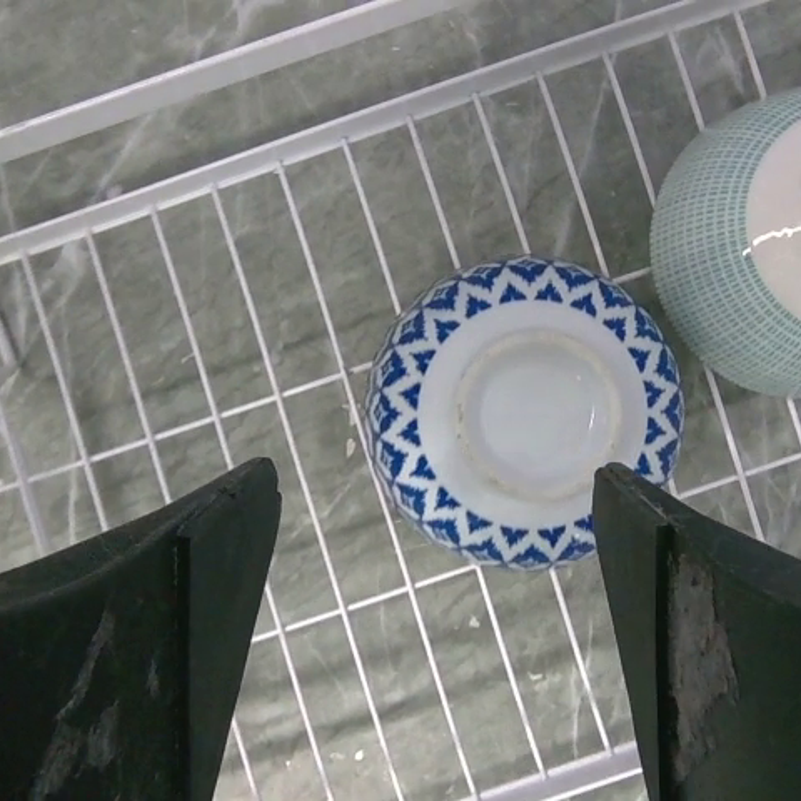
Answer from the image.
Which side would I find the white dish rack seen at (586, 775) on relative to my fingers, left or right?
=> Right.
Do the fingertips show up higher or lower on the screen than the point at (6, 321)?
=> Lower.
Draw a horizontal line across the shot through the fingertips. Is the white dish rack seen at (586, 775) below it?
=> Yes.
